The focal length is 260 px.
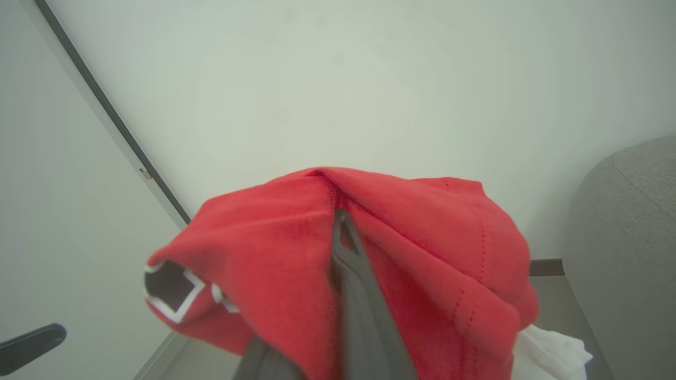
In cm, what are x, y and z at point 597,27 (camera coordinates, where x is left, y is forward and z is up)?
(-34.4, 32.8, 24.5)

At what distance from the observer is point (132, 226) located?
2.312 feet

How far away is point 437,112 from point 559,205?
288 millimetres

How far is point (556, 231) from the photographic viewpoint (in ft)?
1.657

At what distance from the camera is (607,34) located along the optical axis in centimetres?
32.7

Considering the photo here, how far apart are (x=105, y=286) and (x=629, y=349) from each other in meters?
0.993

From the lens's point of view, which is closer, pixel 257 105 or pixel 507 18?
pixel 507 18

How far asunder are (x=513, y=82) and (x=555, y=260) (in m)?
0.386

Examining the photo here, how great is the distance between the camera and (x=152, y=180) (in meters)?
0.771

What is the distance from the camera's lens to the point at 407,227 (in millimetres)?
103

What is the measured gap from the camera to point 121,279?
2.167 feet

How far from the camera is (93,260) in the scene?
0.615 m

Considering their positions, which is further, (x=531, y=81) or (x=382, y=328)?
(x=531, y=81)

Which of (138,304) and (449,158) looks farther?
(138,304)

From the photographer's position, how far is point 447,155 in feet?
1.630

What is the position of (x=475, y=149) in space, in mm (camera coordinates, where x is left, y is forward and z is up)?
(-243, 473, 110)

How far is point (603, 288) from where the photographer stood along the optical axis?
1.134ft

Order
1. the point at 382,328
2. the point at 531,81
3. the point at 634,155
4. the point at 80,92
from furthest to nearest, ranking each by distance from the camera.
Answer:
the point at 80,92 > the point at 531,81 > the point at 634,155 > the point at 382,328

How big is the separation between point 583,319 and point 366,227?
610 mm

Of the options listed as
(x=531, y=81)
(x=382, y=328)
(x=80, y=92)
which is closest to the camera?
(x=382, y=328)

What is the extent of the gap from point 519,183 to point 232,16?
2.020 ft

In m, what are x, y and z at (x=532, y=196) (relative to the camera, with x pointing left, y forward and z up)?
(-0.357, 0.484, 0.026)

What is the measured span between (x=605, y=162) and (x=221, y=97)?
2.392ft
